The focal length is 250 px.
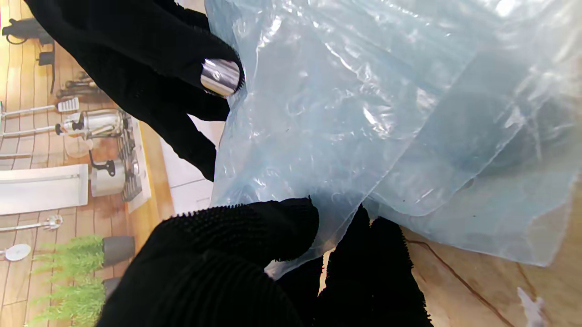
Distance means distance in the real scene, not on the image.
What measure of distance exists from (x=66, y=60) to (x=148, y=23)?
0.798 meters

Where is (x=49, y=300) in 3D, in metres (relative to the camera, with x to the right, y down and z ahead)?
(-0.364, 0.199, 0.377)

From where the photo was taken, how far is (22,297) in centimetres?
36.7

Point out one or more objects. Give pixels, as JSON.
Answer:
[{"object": "film", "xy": [363, 113]}]

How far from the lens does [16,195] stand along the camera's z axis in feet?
1.509

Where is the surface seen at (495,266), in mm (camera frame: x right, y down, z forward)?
(83, 37, 97)

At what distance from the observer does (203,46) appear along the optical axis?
10.2 centimetres

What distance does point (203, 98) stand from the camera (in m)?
0.157

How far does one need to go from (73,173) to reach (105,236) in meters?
0.172

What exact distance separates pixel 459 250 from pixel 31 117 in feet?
2.699

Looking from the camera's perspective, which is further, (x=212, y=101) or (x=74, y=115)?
(x=74, y=115)

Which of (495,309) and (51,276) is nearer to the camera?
(495,309)

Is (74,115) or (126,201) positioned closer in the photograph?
(126,201)

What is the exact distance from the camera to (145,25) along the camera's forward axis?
0.317 feet

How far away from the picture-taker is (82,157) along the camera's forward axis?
0.552 meters

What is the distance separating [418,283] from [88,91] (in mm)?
805

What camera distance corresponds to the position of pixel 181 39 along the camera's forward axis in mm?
99

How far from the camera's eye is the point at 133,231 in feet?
1.602
